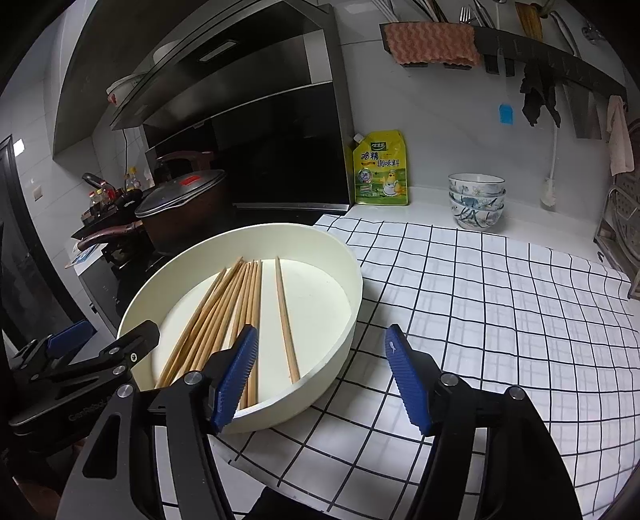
### which of the yellow seasoning pouch at [381, 168] and pixel [201, 298] does the camera see from farther away
The yellow seasoning pouch at [381, 168]

### How far off is the checked cloth at [499, 304] from whoever took this picture? In m, please.
Approx. 0.261 meters

### From where the camera sits, does pixel [278, 132] lie nearer than pixel [394, 101]?
No

### How far away from the viewer does pixel [477, 387] sit? In m, please.
Approx. 0.189 meters

### In this picture, how far from the camera is pixel [265, 363]? In m, please.
Approx. 0.228 meters

